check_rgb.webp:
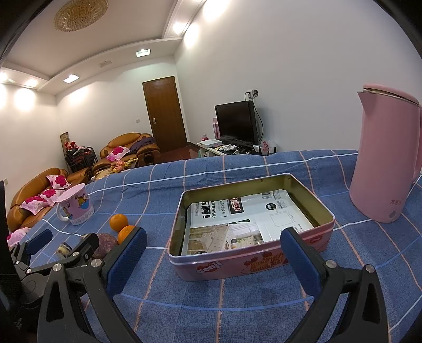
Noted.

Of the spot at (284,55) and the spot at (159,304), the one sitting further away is the spot at (284,55).
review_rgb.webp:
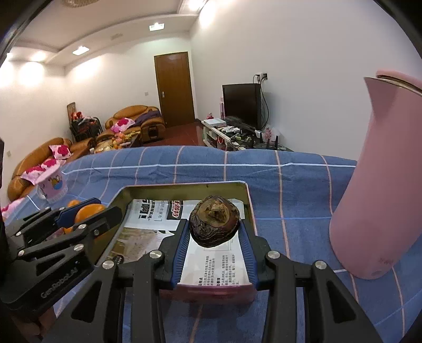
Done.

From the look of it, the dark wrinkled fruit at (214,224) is 4 in from the camera.
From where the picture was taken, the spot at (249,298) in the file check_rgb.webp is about 5 in away.
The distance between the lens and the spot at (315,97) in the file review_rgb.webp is 33 in.
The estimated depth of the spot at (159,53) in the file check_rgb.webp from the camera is 123 in.
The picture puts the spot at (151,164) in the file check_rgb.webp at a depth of 127 in.
